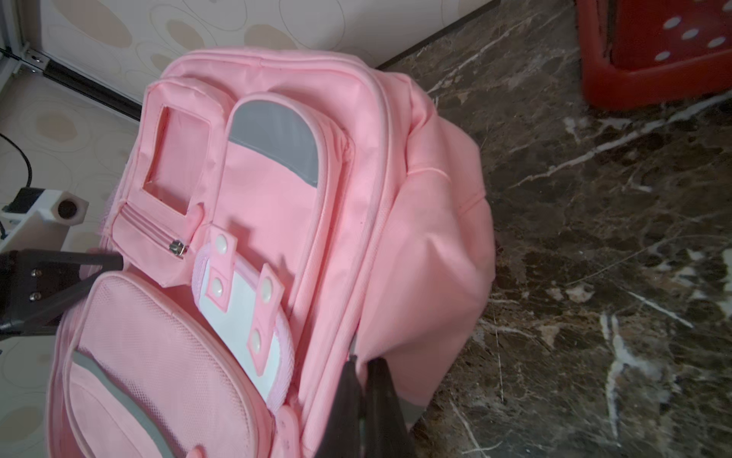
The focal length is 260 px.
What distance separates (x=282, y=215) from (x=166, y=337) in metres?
0.140

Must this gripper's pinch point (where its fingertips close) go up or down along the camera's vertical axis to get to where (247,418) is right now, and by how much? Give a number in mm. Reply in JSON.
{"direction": "down", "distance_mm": 53}

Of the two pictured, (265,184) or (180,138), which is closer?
(265,184)

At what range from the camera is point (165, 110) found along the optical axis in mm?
236

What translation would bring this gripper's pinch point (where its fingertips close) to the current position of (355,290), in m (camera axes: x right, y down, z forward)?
(-0.004, -0.026, 0.012)

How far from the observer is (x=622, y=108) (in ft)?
0.681

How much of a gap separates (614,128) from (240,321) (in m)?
0.313

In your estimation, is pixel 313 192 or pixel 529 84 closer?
pixel 313 192

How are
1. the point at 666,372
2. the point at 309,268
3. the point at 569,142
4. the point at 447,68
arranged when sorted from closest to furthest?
the point at 309,268 < the point at 666,372 < the point at 569,142 < the point at 447,68

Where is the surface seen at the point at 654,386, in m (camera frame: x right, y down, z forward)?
(0.182, 0.093, 0.160)

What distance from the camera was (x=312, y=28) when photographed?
0.430 meters

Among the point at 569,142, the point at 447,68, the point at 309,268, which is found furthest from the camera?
the point at 447,68

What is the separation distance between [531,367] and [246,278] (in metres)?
0.220

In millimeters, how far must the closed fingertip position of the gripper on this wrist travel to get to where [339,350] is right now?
15

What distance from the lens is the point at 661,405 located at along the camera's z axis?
15.6 centimetres

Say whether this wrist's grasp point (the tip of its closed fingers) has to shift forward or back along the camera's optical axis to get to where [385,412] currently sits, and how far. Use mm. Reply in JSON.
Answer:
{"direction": "back", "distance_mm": 28}

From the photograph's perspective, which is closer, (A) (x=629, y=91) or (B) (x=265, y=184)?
(B) (x=265, y=184)

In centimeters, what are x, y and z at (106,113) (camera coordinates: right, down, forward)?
(-63.3, -26.0, 62.9)

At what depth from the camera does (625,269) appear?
0.182 meters

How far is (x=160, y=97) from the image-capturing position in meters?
0.231

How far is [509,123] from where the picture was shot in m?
0.262

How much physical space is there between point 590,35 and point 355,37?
0.343 m

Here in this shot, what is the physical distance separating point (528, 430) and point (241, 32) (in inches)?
24.58

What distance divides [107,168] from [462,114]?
811mm

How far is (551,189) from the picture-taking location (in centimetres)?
22.3

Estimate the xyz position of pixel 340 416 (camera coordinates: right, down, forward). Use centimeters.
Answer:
(-0.6, 4.5, 6.5)

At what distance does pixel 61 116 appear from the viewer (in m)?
0.573
